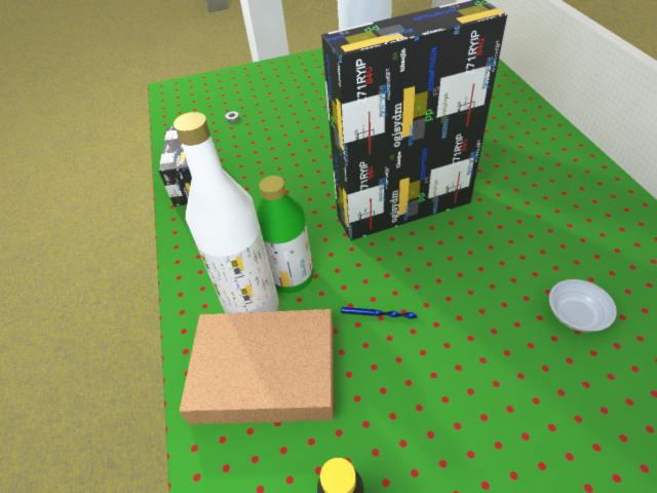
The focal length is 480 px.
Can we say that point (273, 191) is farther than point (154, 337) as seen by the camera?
No

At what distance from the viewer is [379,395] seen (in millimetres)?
576

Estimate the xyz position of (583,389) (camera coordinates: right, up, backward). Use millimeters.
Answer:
(296, -166, -562)

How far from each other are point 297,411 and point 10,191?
1900mm

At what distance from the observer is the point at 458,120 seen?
645mm

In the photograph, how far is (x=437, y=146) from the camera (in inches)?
26.19

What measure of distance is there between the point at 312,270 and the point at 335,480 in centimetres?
33.1

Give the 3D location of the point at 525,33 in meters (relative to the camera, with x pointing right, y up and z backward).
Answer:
(0.391, 0.424, -0.963)

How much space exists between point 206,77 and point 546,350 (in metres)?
0.92

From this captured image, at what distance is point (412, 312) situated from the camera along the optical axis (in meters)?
0.64

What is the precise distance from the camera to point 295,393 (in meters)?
0.54

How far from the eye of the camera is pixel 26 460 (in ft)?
3.96

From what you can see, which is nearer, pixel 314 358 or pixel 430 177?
pixel 314 358

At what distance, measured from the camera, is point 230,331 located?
0.60m

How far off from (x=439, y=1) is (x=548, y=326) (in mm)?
2031

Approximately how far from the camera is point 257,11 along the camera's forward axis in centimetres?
163.5

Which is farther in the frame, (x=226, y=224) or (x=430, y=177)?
(x=430, y=177)
